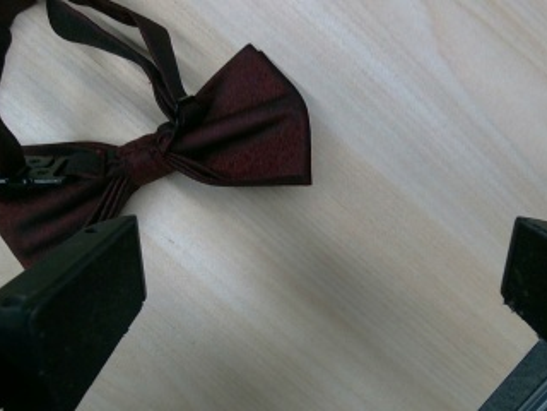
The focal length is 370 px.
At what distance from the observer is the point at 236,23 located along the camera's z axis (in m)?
0.151

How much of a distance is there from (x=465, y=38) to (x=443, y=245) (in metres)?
0.086

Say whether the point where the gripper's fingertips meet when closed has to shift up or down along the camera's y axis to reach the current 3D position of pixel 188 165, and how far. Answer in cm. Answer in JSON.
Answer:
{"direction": "up", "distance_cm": 2.1}

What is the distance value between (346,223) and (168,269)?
0.250 feet

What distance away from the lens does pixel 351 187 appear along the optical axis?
153 mm

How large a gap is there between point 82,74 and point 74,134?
0.081 feet

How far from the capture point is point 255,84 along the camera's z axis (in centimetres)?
13.5

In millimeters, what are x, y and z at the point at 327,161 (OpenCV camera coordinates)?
(22, -18, 152)

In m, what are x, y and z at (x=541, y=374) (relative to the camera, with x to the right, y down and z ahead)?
(0.116, 0.073, 0.154)

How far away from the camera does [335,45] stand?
150 mm

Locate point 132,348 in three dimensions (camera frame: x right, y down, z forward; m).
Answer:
(-0.059, 0.060, 0.159)

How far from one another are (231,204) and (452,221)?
0.303ft

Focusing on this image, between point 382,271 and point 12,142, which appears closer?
point 12,142

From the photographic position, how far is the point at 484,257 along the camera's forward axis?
153 millimetres

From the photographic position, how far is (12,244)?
0.463 ft

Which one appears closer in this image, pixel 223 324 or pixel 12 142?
pixel 12 142

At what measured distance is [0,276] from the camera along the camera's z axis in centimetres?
15.9

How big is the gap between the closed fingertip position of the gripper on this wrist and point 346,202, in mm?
45

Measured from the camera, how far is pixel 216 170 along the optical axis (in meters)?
0.134

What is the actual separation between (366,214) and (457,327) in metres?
0.063

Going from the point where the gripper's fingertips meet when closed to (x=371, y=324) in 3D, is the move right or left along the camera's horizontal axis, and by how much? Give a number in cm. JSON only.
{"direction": "right", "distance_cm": 2.8}

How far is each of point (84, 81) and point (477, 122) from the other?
0.163m

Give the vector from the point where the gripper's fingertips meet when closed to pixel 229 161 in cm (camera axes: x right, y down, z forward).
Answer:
(-2.9, -2.2, 2.2)

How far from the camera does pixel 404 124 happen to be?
5.94 inches

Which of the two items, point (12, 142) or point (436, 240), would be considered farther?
point (436, 240)
